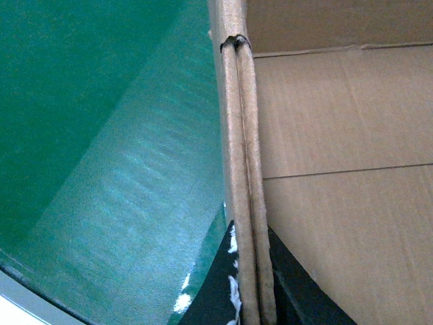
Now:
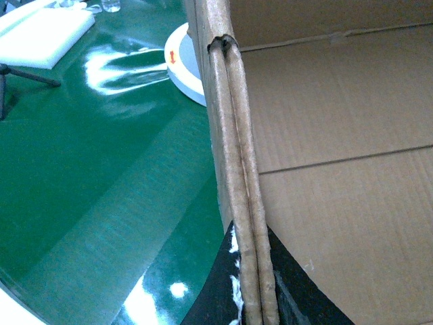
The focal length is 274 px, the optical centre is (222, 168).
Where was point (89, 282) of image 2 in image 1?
[124, 250]
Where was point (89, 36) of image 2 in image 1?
out of view
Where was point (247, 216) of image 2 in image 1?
moved
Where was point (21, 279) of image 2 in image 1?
[18, 251]
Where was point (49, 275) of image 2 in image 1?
[59, 243]
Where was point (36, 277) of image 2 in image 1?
[40, 247]
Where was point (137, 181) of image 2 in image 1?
[166, 81]
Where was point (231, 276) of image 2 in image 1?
on the gripper
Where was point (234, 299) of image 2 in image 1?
on the gripper
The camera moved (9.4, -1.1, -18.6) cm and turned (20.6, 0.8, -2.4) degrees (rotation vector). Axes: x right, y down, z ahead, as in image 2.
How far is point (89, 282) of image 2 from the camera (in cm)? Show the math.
Match in image 1: (124, 250)
Lens distortion: small
With the camera's turn undone = (124, 250) rotated by (-20.6, -0.8, 2.4) degrees = (93, 372)
Parallax in y = 372 − 282 = 90 px
Pixels from centre = 372 − 168 = 204 px
Depth = (focal length × move down − pixels from centre × move ahead) ÷ parallax = (274 × (-1.1) − 204 × (-18.6)) ÷ 90 = (-301.4 − (-3794.4)) ÷ 90 = 3493 ÷ 90 = 38.8 cm
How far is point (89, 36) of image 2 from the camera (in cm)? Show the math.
Match in image 1: out of view, so can't triangulate
Depth by eye ≈ 87.5 cm
